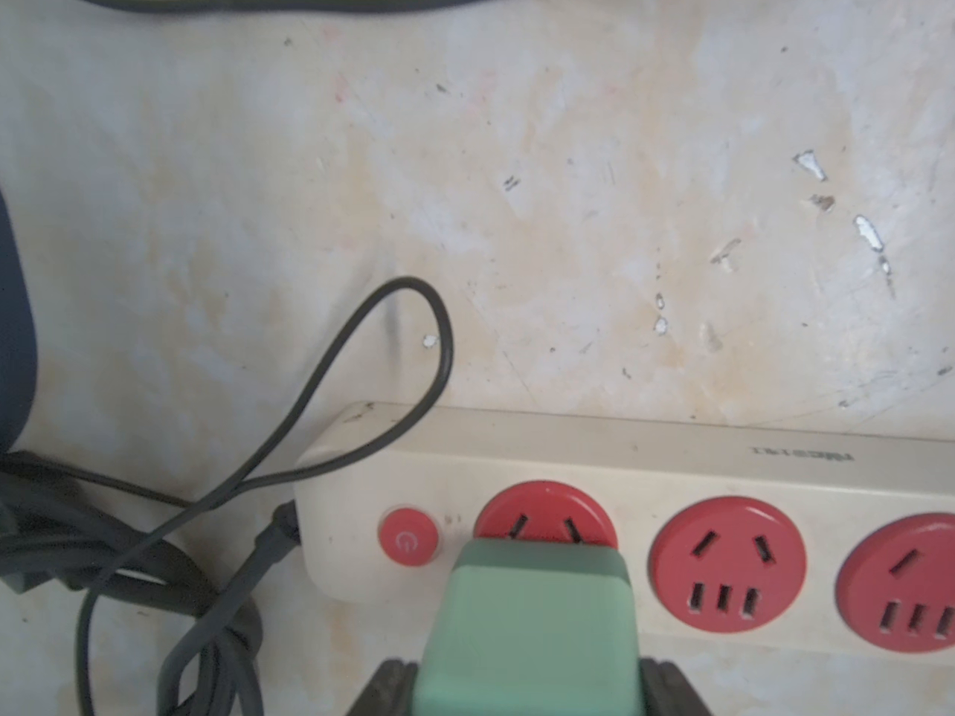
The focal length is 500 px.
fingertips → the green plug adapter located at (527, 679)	0.6 inches
